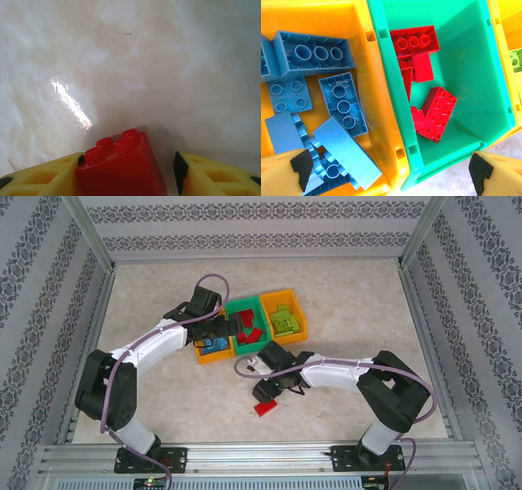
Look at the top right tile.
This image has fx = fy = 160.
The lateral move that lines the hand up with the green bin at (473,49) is 3.5 inches to the right.
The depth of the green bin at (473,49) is 6.8 inches.
